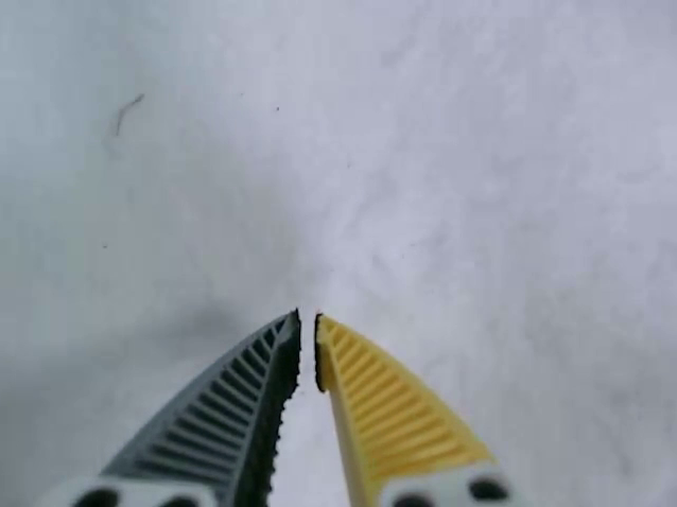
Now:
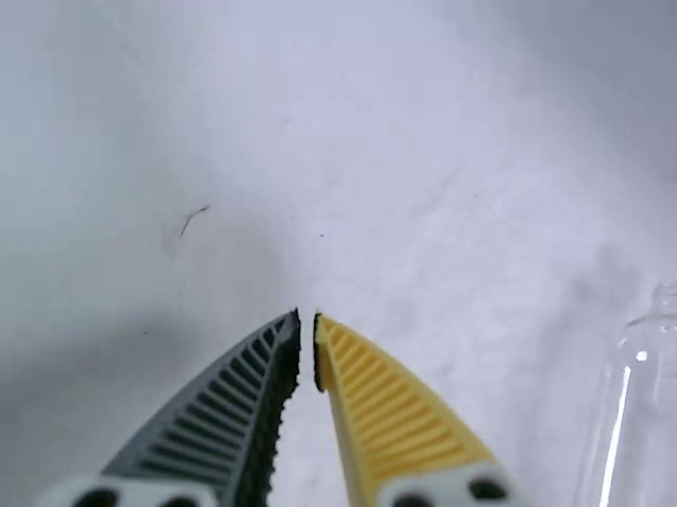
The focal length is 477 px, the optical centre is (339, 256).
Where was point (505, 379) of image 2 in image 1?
[505, 231]
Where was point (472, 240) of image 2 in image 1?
[458, 79]
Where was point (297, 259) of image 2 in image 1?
[256, 135]
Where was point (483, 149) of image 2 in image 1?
out of view
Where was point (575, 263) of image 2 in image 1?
[584, 87]
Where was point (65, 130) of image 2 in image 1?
out of view
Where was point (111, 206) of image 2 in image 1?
[39, 109]
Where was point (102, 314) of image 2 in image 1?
[57, 228]
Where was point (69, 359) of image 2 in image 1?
[35, 278]
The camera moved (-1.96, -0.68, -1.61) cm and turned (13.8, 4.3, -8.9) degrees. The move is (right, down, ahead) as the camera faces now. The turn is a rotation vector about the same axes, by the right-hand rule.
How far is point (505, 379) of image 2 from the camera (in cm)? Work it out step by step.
In image 1: (505, 231)
Lens distortion: small
With the camera's turn undone = (505, 231) rotated by (-13.8, -4.3, 8.9) degrees = (462, 369)
Shift in x = 462 - 505 = -43 px
Pixels from centre = 462 - 339 = 123 px
Depth = (focal length * move right - pixels from centre * move ahead) / shift = (477 * (-1.96) - 123 * (-1.61)) / (-43) = (-934.92 - (-198.03)) / (-43) = -736.89 / (-43) = 17.1 cm
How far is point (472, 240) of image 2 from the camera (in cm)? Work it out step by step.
In image 1: (458, 79)
Lens distortion: small
With the camera's turn undone = (458, 79) rotated by (-13.8, -4.3, 8.9) degrees = (431, 219)
Shift in x = 431 - 472 = -41 px
Pixels from centre = 431 - 339 = 92 px
Depth = (focal length * move right - pixels from centre * move ahead) / shift = (477 * (-1.96) - 92 * (-1.61)) / (-41) = (-934.92 - (-148.12)) / (-41) = -786.8 / (-41) = 19.2 cm
